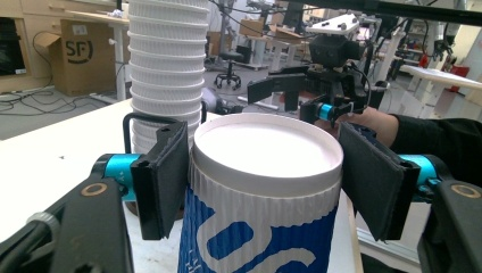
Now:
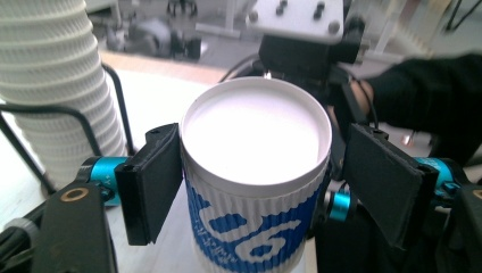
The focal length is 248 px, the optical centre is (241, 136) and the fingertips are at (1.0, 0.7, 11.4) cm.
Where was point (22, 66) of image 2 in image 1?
[161, 86]
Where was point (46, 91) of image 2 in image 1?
[167, 106]
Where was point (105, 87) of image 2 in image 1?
[198, 115]
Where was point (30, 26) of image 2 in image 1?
[174, 61]
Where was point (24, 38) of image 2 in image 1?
[169, 68]
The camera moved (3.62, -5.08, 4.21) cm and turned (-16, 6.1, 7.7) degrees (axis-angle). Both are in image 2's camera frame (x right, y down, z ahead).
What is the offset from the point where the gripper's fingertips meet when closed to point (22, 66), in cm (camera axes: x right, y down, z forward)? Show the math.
In image 1: (161, 86)
Lens distortion: small
With the camera's turn undone = (161, 86) rotated by (16, -6.1, -7.7) degrees = (109, 19)
Shift in x = 109 - 22 = 87 px
Pixels from centre = 109 - 241 = -132 px
Depth = (focal length × move right - pixels from centre × move ahead) / shift = (248 × 3.62 - (-132) × 4.21) / 87 = (897.76 - (-555.72)) / 87 = 1453.48 / 87 = 16.7 cm
Right of the camera ≈ -14.9 cm
Down from the camera ≈ -4.8 cm
From the fingertips = (right, down, depth) - fingertips = (-14.9, -4.8, 16.7) - (1.0, 0.7, 11.4) = (-15.9, -5.5, 5.3) cm
Would the fingertips close on that exact spot? no
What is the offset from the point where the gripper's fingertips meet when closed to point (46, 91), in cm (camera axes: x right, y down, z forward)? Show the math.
In image 1: (167, 106)
Lens distortion: small
With the camera's turn undone = (167, 106) rotated by (16, -6.1, -7.7) degrees = (122, 42)
Shift in x = 122 - 46 = 76 px
Pixels from centre = 122 - 241 = -119 px
Depth = (focal length × move right - pixels from centre × move ahead) / shift = (248 × 3.62 - (-119) × 4.21) / 76 = (897.76 - (-500.99)) / 76 = 1398.75 / 76 = 18.4 cm
Right of the camera ≈ -14.7 cm
Down from the camera ≈ -3.4 cm
From the fingertips = (right, down, depth) - fingertips = (-14.7, -3.4, 18.4) - (1.0, 0.7, 11.4) = (-15.7, -4.1, 7.0) cm
Would the fingertips close on that exact spot? no
